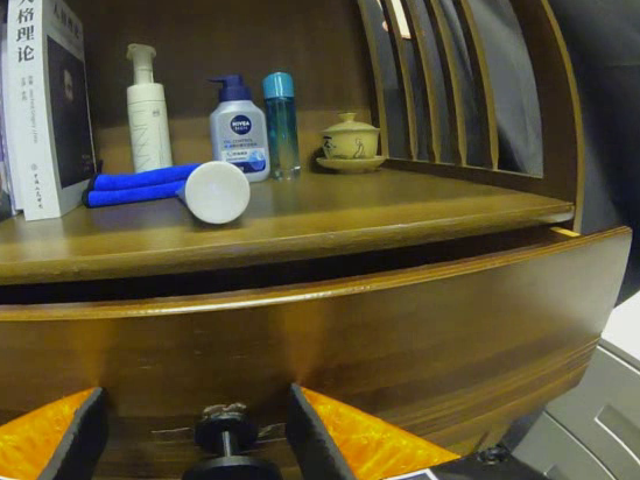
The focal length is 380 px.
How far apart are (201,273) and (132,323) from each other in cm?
6.3

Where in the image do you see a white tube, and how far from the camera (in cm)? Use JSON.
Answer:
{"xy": [217, 191], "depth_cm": 20.5}

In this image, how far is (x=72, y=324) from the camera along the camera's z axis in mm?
107

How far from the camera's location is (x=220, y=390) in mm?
129

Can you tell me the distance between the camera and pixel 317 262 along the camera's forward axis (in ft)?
0.63

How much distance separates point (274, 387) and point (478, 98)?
351mm

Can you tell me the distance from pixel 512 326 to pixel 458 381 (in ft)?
0.13

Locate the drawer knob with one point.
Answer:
(230,464)

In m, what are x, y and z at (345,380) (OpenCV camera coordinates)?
(0.013, 0.063, 0.144)

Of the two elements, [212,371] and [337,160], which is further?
[337,160]

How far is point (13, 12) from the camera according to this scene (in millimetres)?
199

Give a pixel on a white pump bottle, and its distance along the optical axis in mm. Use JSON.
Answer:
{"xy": [147, 112], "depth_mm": 363}

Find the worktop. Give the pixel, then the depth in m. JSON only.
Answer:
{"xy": [170, 234], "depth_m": 0.203}

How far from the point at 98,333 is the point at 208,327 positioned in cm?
3.9

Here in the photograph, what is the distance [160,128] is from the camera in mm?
376

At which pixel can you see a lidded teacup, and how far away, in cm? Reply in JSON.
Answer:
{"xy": [350, 141], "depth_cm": 45.2}

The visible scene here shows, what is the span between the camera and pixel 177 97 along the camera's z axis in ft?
1.51

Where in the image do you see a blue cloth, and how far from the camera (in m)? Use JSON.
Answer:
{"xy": [138, 182], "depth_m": 0.320}

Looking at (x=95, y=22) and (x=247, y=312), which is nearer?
(x=247, y=312)

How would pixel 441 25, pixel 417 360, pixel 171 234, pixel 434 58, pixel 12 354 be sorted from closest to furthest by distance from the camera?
pixel 12 354, pixel 417 360, pixel 171 234, pixel 441 25, pixel 434 58

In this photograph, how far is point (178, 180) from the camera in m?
0.34

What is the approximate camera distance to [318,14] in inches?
19.32

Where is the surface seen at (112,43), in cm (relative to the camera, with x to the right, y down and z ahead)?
(-26.2, -32.2, 40.6)
